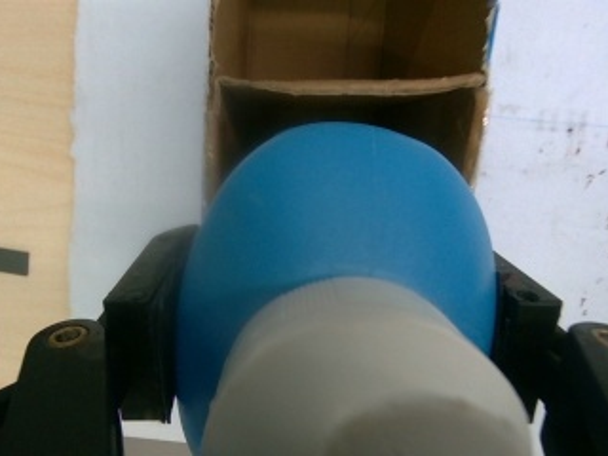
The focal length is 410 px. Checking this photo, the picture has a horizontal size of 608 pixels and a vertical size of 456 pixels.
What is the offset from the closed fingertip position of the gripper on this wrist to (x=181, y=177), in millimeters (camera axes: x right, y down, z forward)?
(-96, -47, 201)

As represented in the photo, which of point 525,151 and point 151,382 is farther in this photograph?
point 525,151

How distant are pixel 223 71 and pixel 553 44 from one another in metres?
0.273

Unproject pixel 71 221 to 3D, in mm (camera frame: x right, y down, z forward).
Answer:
(-196, -5, 331)

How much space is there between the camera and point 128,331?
0.230 ft

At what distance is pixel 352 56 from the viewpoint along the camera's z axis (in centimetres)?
29.5

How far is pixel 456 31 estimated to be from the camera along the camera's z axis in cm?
17.4

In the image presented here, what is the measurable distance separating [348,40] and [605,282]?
0.278 metres

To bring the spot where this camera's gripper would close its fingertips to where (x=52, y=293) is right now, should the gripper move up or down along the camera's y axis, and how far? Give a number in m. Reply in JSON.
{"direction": "down", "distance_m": 0.050}

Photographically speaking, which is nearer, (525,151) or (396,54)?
(396,54)

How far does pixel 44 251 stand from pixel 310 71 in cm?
26.5

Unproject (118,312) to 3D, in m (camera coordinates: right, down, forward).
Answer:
(-0.032, 0.015, 0.069)

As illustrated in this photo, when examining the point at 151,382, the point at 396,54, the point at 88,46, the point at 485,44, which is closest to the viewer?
the point at 151,382

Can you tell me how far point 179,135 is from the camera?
30.9 centimetres

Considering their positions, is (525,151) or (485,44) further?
(525,151)

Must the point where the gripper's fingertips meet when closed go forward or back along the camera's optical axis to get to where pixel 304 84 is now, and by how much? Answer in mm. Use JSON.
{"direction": "forward", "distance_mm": 37}

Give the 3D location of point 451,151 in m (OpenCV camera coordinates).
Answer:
(0.058, -0.031, 0.170)

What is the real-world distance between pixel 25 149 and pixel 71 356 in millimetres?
330

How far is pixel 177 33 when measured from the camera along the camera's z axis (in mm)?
296

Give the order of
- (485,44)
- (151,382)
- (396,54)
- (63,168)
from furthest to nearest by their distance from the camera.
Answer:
(63,168), (396,54), (485,44), (151,382)

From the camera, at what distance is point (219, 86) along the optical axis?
5.58 inches

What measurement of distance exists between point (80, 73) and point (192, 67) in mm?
86

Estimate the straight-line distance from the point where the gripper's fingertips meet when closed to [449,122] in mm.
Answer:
97

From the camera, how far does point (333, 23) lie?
11.47 inches

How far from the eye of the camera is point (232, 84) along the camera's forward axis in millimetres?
144

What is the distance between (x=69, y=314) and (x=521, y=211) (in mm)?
386

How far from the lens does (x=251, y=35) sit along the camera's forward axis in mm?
289
